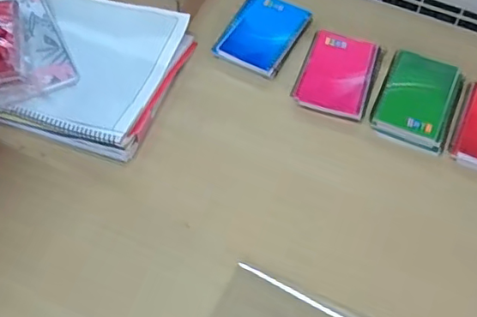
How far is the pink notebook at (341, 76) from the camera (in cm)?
75.9
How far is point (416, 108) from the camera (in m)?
0.71
